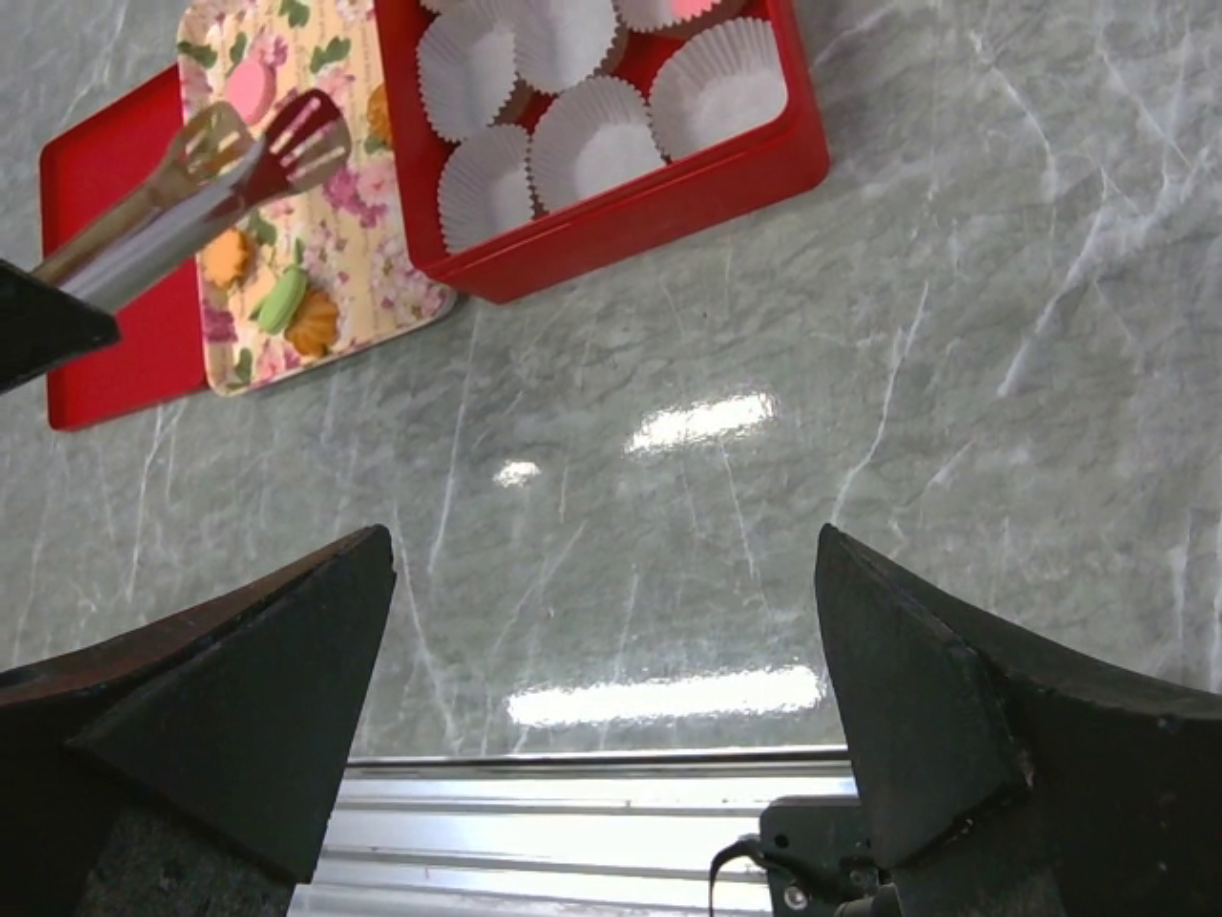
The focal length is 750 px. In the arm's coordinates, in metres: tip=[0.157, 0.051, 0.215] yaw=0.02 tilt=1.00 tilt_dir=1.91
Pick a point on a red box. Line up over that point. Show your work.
Red box: at (650, 201)
Going straight down, the gripper lands at: (830, 515)
Offset right in the picture: about -0.067 m
Offset up in the picture: about 0.139 m
Picture right, in the arm's axes = (cos(yaw), sin(yaw)) = (cos(0.02), sin(0.02)) = (1.000, 0.020)
Picture up, in the arm's axes = (-sin(yaw), cos(yaw)) = (-0.020, 1.000)
Move = offset right * picture right + offset up * picture up = -0.067 * (1.000, 0.020) + 0.139 * (-0.020, 1.000) = (-0.070, 0.138) m
Goal = tip + move = (0.157, 0.051) + (-0.070, 0.138) = (0.087, 0.189) m
Distance to move = sqrt((-0.070)^2 + 0.138^2) = 0.155 m
Lined up already (within 0.02 m)? 0.155 >= 0.02, so no
